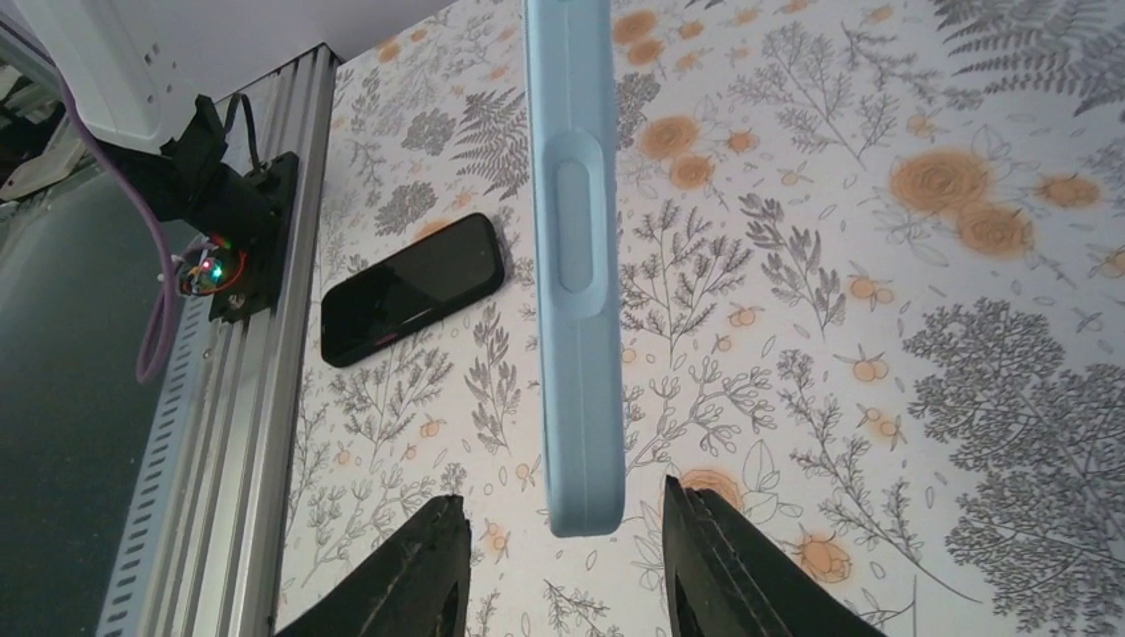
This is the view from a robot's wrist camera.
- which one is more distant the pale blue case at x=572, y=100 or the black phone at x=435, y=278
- The black phone, I'd say.
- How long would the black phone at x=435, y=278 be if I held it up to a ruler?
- I'd say 15.3 centimetres.
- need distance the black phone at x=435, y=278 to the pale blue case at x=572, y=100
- Roughly 34.8 centimetres.
